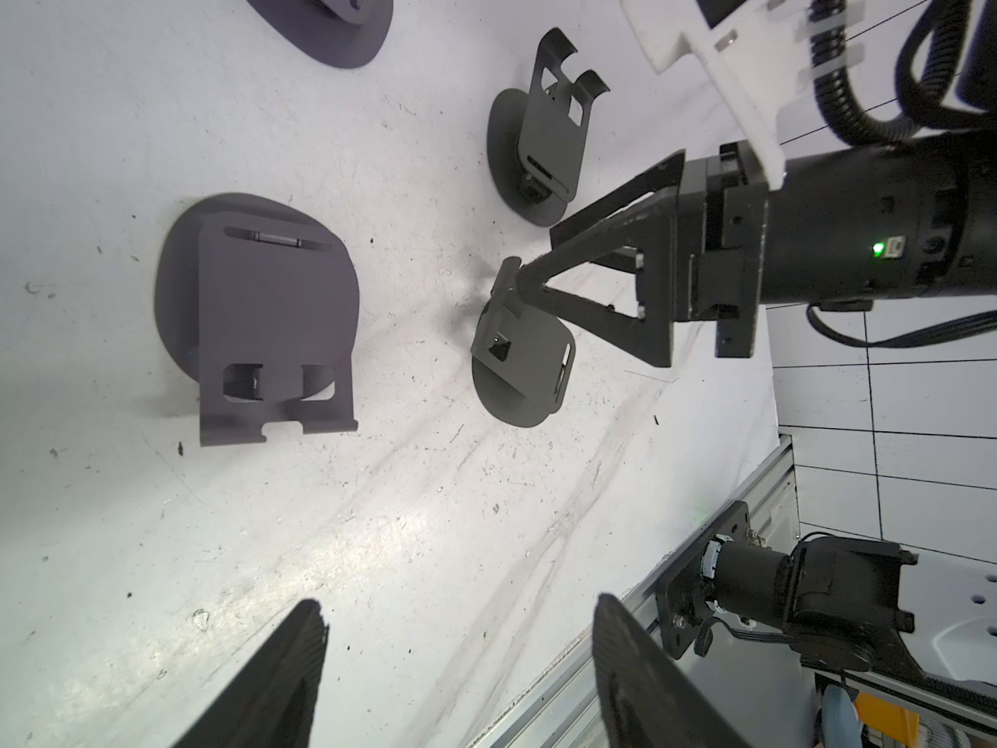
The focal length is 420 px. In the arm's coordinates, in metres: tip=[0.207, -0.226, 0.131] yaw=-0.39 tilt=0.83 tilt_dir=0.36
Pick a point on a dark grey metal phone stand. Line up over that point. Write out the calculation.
Dark grey metal phone stand: at (533, 133)
Spot straight below the gripper: (280, 512)
Offset right in the image ≈ 0.142 m
Offset up in the image ≈ 0.201 m
Image right, in the arm's axes = (cos(yaw), sin(yaw)) = (cos(-0.39), sin(-0.39)) = (0.925, -0.380)
Image up, in the arm's axes = (-sin(yaw), cos(yaw)) = (0.380, 0.925)
Move = offset right · image right + offset up · image up = 0.142 · (0.925, -0.380) + 0.201 · (0.380, 0.925) = (0.208, 0.132) m
New position = tip + move = (0.207, -0.226) + (0.208, 0.132) = (0.415, -0.094) m
Distance to move = √(0.208² + 0.132²) = 0.246 m
Lined up already (within 0.02 m)? 0.246 ≥ 0.02, so no
